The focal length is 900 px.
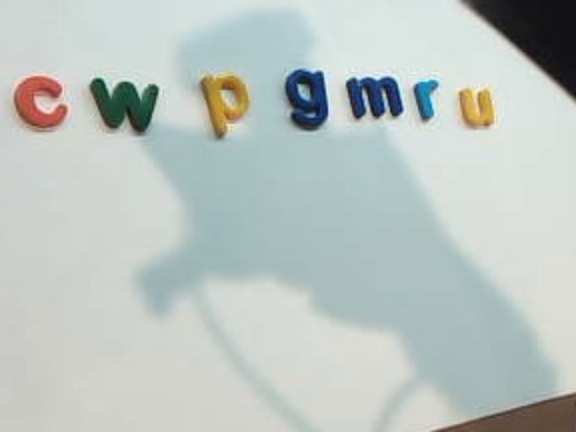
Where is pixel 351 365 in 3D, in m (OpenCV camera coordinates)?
(0.034, 0.083, 0.501)

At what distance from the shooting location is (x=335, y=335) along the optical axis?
50.2 centimetres

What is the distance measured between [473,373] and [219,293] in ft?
0.540

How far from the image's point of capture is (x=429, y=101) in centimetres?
56.9

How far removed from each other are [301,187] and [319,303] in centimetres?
6.6

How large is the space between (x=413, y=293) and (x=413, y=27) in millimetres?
171

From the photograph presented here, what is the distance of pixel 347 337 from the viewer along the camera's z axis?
505mm

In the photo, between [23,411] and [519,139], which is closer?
[23,411]

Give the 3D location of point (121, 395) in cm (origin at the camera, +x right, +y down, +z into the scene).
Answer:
(-8.0, 8.6, 44.7)

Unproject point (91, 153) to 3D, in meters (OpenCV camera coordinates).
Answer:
(-0.095, -0.030, 0.473)

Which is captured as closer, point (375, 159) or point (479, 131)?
point (375, 159)

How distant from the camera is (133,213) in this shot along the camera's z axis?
1.554 feet

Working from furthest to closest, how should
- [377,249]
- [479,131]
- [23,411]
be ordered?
[479,131] → [377,249] → [23,411]

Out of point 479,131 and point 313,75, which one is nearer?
point 313,75

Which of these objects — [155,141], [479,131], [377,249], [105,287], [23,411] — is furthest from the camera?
[479,131]

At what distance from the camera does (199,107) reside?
50.4 centimetres

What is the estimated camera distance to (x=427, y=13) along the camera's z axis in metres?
0.587

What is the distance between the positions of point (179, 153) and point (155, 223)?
0.041m

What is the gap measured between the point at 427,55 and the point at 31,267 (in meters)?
0.275

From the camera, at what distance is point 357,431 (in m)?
0.492

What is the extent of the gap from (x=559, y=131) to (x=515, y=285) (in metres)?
0.121

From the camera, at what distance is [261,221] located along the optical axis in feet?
1.645

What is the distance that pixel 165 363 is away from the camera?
460mm
